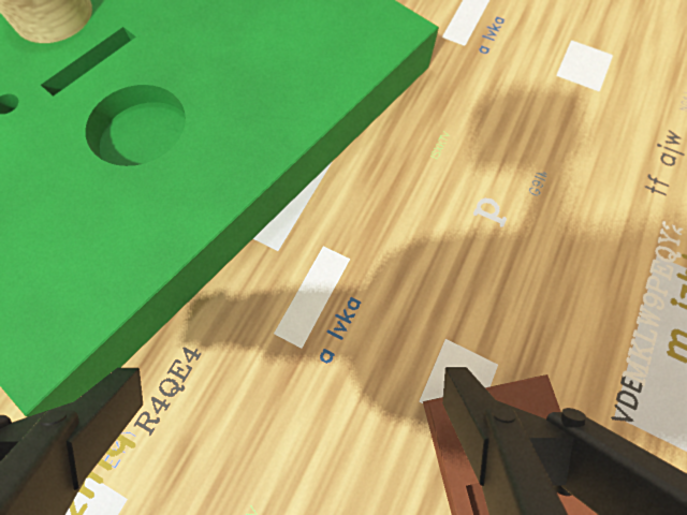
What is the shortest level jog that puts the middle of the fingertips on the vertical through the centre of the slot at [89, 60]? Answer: 16.6 cm
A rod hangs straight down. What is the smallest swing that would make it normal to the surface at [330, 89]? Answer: 0 degrees
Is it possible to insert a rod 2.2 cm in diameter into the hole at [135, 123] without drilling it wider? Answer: yes
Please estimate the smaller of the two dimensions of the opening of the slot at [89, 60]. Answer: 0.9 cm
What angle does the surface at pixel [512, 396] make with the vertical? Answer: 90 degrees
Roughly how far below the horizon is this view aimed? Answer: 70 degrees
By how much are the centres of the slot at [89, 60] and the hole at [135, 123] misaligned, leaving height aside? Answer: 4.2 cm
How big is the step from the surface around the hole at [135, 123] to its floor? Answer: 1.1 cm
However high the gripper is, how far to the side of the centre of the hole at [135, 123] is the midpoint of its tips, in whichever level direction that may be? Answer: 12.4 cm
